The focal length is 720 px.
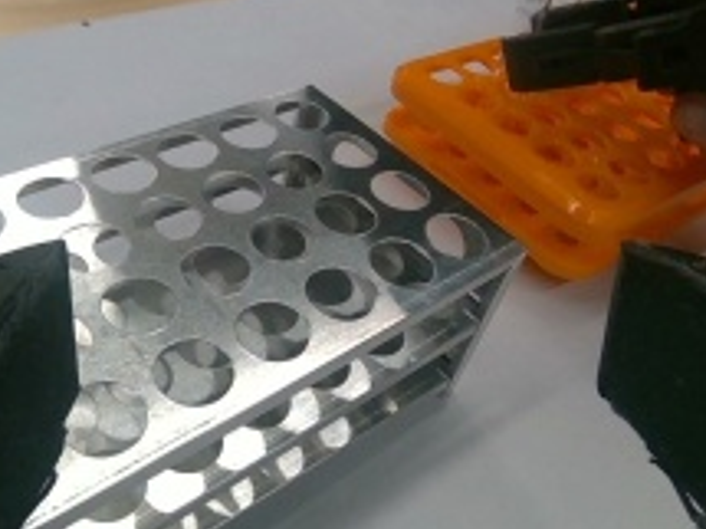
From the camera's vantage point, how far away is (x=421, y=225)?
0.216 m

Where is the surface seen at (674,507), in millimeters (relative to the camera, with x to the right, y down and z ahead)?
(108, 83, 255)

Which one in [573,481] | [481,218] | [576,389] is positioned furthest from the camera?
[576,389]

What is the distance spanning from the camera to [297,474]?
8.38 inches

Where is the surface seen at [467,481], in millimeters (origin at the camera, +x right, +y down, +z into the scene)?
(38, 73, 244)

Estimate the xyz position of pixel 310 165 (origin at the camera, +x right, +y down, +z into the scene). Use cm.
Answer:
(-1.4, -3.1, 22.7)

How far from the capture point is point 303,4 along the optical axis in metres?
0.475

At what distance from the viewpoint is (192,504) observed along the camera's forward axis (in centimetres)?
17.2

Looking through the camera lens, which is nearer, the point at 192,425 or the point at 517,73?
the point at 192,425

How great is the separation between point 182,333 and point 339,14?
359mm

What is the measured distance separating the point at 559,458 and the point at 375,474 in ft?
0.224

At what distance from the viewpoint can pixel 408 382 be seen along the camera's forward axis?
24.7 cm

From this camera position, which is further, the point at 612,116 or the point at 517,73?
the point at 612,116

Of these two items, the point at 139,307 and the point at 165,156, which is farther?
the point at 165,156

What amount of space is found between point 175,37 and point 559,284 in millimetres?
256

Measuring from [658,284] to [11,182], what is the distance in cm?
16.8

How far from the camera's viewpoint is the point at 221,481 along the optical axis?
0.581 ft

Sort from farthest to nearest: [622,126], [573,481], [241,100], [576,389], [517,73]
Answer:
[241,100] > [622,126] > [517,73] > [576,389] > [573,481]

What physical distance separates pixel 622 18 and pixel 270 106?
0.161m

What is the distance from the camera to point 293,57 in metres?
0.423

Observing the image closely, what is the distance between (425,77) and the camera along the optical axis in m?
0.334

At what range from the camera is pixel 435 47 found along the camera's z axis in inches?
18.41
